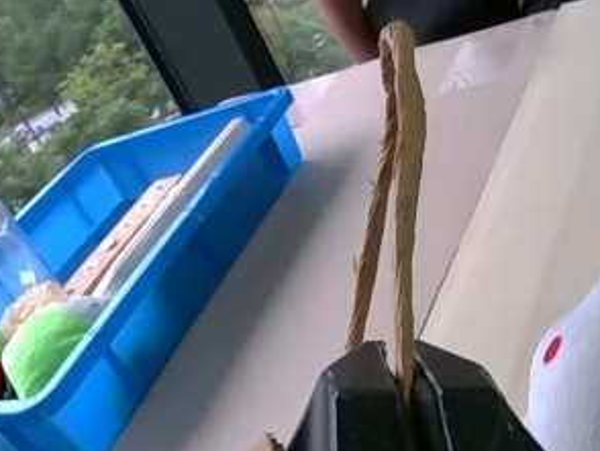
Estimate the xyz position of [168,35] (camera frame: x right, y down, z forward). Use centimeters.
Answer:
(-18.2, -26.0, 117.1)

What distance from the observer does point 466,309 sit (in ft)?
1.333

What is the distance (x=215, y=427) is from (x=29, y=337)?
144mm

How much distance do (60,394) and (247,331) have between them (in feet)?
0.385

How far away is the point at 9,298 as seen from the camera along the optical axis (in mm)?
584

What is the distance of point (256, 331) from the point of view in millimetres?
486

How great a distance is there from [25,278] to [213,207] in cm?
14.7

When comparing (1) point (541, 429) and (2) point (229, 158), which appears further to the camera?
(2) point (229, 158)

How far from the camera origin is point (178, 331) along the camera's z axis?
1.693 feet

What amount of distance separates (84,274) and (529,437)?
543mm

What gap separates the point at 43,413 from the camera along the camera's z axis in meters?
0.429

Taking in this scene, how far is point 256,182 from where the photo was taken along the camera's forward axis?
0.604m

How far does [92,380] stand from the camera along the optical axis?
0.454 m

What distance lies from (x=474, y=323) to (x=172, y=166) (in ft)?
1.343

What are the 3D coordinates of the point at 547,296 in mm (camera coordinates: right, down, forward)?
(120, 35, 386)

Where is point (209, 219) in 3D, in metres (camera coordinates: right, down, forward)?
(-0.061, -0.002, 0.554)

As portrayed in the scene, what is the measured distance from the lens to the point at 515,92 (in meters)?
0.604

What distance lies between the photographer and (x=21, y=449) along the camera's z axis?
1.511ft

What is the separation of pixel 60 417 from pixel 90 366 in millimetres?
32
